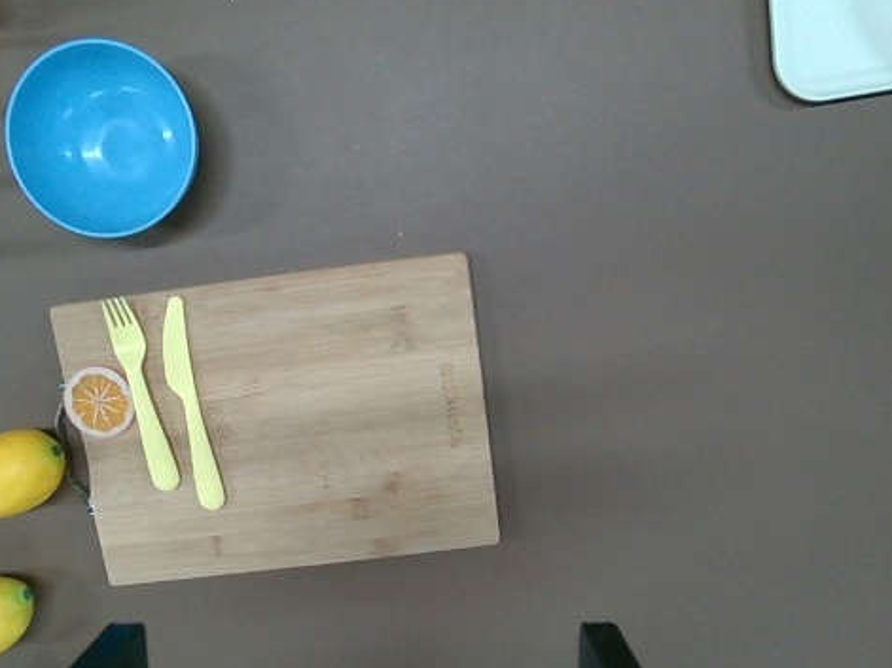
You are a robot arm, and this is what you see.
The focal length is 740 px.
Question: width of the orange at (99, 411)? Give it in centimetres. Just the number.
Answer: 5.4

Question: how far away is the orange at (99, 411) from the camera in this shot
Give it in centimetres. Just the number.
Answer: 58.1

